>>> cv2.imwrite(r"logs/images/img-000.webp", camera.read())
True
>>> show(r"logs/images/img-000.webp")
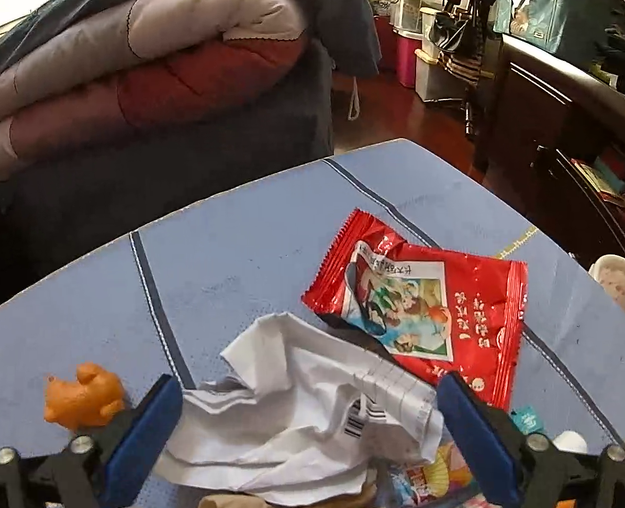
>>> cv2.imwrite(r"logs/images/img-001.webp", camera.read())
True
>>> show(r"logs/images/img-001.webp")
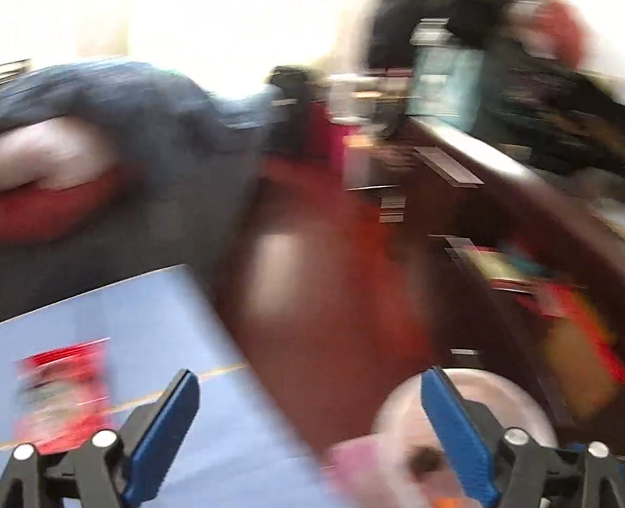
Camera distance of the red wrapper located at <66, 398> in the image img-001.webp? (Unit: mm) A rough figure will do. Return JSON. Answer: {"value_mm": 163}
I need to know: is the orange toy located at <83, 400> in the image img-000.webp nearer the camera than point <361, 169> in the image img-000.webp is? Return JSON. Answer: {"value": true}
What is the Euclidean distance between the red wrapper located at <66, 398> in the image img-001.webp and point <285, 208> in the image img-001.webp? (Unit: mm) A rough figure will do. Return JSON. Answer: {"value_mm": 1600}
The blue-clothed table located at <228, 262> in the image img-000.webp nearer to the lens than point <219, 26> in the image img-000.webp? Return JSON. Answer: {"value": true}
